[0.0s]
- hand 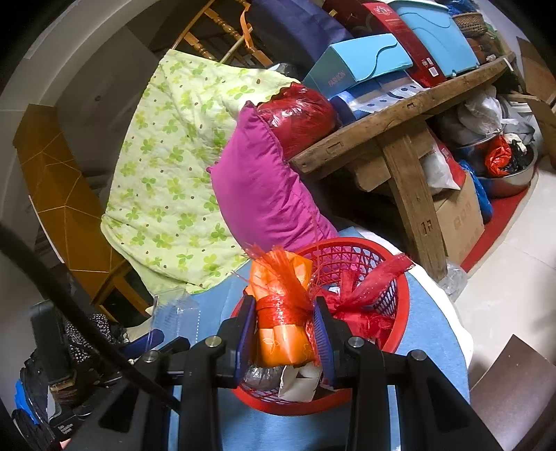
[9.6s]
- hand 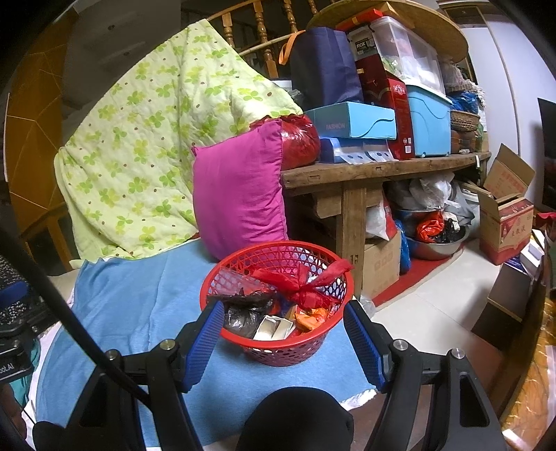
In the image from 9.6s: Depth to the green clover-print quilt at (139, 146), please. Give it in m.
0.897 metres
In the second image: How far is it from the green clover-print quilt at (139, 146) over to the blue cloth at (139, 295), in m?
0.854 metres
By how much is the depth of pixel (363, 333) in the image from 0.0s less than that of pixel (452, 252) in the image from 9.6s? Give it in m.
0.823 metres
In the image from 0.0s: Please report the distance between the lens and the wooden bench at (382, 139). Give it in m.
0.390 metres
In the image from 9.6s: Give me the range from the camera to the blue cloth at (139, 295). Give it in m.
0.559 metres
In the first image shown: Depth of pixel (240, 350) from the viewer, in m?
0.075 metres
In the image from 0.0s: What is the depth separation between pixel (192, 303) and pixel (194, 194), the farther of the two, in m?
0.849 metres
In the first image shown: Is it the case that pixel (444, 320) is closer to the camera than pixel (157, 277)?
Yep
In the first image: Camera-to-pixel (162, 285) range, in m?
1.200 metres
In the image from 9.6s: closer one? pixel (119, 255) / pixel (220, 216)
Pixel (220, 216)
